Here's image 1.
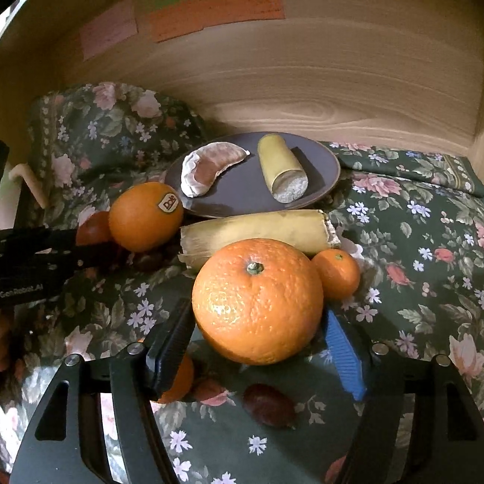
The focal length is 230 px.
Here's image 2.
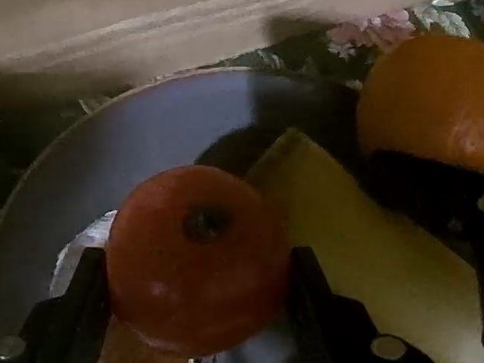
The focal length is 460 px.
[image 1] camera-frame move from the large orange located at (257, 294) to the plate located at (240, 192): 0.6 inches to the left, 2.9 inches up and 5.4 inches forward
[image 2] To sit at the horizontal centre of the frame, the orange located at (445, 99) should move left.
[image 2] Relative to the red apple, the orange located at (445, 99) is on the right in the image.
